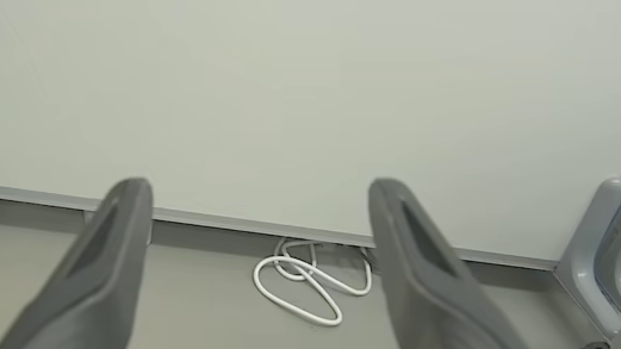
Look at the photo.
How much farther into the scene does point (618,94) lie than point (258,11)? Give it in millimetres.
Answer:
107
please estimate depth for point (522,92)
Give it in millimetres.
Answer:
789
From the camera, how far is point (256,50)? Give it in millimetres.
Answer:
724
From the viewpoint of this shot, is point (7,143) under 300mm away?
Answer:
Nope.
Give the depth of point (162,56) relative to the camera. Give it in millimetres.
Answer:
715
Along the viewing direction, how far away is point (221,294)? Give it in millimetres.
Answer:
822
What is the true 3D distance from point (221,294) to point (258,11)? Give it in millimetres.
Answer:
393
